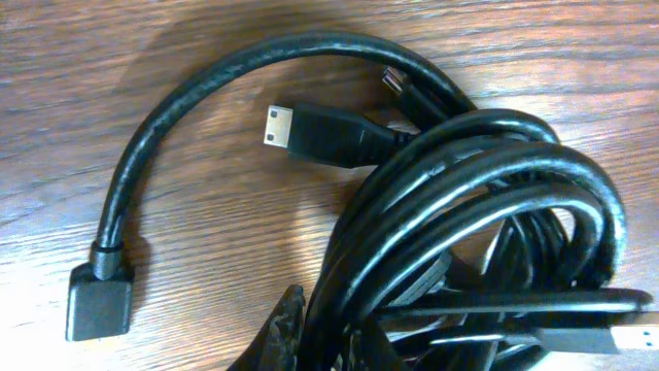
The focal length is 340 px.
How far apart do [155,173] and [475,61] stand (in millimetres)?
105

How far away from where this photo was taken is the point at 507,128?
0.088m

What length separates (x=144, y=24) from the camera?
85mm

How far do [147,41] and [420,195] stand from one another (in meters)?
0.079

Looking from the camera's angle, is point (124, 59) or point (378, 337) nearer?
point (378, 337)

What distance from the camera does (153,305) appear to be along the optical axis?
0.359 feet

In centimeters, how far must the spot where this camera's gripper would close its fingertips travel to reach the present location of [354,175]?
4.1

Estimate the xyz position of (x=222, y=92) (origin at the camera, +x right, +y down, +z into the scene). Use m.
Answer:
(-0.030, -0.026, 0.094)

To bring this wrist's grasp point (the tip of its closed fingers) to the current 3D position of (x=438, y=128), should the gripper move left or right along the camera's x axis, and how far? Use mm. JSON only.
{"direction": "right", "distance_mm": 29}

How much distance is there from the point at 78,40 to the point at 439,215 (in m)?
0.099

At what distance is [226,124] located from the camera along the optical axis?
97mm

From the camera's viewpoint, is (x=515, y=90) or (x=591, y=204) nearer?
(x=591, y=204)

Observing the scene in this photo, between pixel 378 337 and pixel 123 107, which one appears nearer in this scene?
pixel 378 337

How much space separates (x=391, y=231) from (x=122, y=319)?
85mm

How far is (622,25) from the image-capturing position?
0.116m

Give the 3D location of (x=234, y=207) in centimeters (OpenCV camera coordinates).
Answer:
(-3.0, 0.7, 10.5)

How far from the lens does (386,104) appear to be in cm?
10.6

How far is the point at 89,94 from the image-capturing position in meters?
0.087

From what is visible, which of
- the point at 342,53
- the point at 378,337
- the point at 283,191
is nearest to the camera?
the point at 378,337

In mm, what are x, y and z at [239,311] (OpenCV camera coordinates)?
(-32, 44, 118)

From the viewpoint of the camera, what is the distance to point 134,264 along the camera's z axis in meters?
0.103

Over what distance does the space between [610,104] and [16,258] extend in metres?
0.205

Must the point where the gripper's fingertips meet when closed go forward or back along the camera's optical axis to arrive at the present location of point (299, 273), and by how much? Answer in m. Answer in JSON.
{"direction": "forward", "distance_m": 0.023}

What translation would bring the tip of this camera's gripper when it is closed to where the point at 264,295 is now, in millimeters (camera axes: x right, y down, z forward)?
(-22, 5, 23)

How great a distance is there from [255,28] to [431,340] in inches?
4.15

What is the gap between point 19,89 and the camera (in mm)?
83

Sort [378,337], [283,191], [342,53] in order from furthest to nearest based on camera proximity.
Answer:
[283,191] > [342,53] > [378,337]
